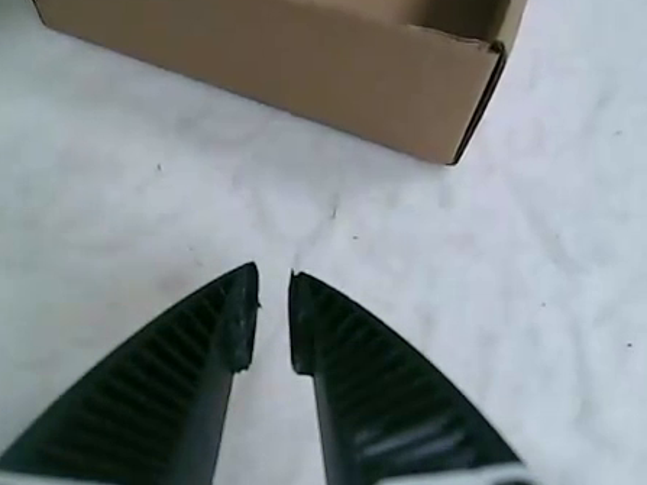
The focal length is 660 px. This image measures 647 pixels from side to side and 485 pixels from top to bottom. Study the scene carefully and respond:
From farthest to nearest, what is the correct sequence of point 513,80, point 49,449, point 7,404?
point 513,80 > point 7,404 > point 49,449

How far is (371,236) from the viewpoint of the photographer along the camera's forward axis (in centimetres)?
22.3

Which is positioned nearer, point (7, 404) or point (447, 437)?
point (447, 437)

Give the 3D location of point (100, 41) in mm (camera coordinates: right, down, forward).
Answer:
(-87, -78, 248)

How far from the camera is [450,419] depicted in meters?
0.097

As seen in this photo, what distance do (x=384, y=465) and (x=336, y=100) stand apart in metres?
0.159

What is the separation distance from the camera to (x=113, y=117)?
0.238 m

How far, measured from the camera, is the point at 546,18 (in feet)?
0.939

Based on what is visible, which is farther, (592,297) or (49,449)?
(592,297)

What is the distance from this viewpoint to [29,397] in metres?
0.181

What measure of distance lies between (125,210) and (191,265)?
0.106 ft

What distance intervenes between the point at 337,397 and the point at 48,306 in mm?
127

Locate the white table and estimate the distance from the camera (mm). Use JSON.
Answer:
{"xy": [3, 196], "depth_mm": 219}

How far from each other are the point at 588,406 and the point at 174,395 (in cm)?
14.5

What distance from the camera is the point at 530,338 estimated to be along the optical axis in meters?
0.211

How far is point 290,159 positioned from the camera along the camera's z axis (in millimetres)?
236

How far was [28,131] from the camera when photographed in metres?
0.233

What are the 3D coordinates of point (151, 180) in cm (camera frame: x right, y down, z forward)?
(-6.0, -2.2, 22.5)
